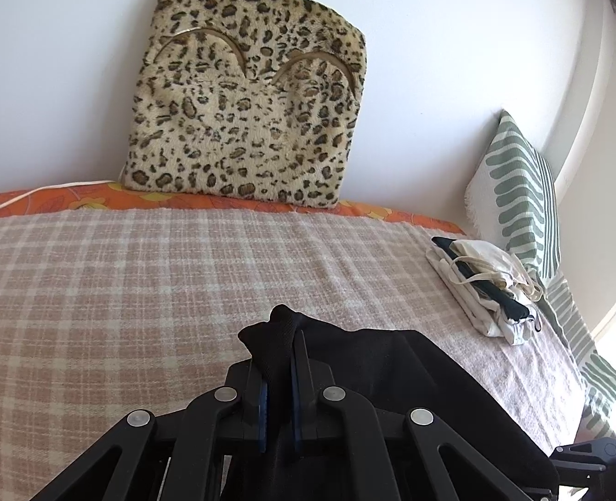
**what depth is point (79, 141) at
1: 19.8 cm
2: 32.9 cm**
2: 32.9 cm

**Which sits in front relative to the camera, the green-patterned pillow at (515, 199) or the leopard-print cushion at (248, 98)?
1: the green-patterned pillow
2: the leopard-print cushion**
2: the leopard-print cushion

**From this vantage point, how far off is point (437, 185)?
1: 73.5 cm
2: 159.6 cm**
1: 73.5 cm

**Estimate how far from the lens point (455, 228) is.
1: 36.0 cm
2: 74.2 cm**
2: 74.2 cm

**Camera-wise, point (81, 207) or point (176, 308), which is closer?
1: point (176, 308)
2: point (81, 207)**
1: point (176, 308)

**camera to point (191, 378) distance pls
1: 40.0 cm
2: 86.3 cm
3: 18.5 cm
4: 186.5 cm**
3: 18.5 cm

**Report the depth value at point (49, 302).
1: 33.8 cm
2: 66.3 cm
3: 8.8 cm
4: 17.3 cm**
4: 17.3 cm

